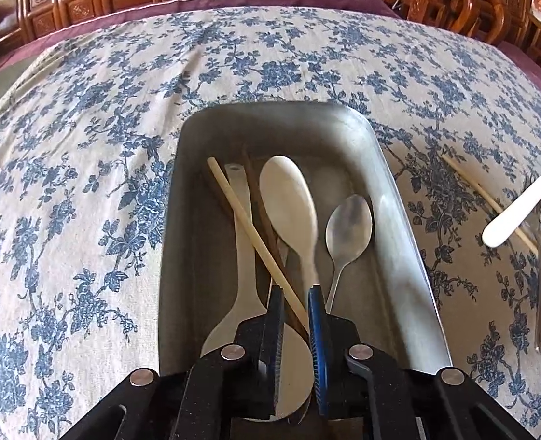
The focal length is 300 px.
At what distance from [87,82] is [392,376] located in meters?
0.443

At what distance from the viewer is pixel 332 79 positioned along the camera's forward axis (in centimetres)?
30.6

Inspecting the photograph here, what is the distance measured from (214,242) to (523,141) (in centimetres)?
39.4

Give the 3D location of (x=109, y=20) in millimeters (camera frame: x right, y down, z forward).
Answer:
(-607, -721, 784)

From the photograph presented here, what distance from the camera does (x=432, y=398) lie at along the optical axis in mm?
54

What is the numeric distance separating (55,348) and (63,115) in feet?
0.883

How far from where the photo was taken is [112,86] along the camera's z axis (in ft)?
1.000

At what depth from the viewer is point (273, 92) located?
0.287m

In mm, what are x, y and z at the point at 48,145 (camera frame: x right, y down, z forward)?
(-246, -81, 250)

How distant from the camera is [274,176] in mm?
160

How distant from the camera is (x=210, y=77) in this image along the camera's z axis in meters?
0.303

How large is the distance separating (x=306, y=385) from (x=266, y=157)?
162 millimetres

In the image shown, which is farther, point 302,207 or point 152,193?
point 152,193

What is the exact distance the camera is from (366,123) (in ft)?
0.590

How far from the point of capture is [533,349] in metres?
0.142

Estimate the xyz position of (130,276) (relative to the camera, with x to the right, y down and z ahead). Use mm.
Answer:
(-93, 37, 177)

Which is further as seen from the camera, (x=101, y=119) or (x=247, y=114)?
(x=101, y=119)

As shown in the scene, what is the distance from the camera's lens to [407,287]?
140 millimetres

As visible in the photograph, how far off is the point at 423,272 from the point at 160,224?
0.548 feet

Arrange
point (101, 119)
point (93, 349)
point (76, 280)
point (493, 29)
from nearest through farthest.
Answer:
point (93, 349) → point (76, 280) → point (101, 119) → point (493, 29)

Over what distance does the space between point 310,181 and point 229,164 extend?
0.061m

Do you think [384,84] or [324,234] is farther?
[384,84]

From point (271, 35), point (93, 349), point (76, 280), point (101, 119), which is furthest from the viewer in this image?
point (271, 35)
